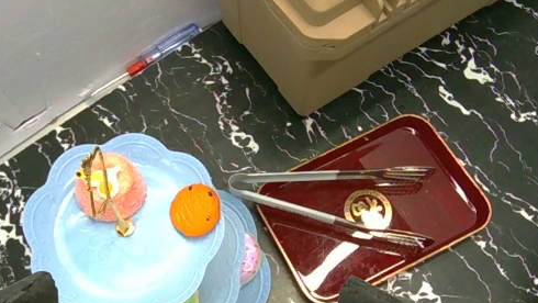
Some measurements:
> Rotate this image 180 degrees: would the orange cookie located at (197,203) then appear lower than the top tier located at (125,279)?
yes
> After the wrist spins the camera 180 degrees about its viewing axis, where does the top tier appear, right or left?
right
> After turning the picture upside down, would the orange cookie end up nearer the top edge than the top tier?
no
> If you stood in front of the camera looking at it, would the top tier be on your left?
no
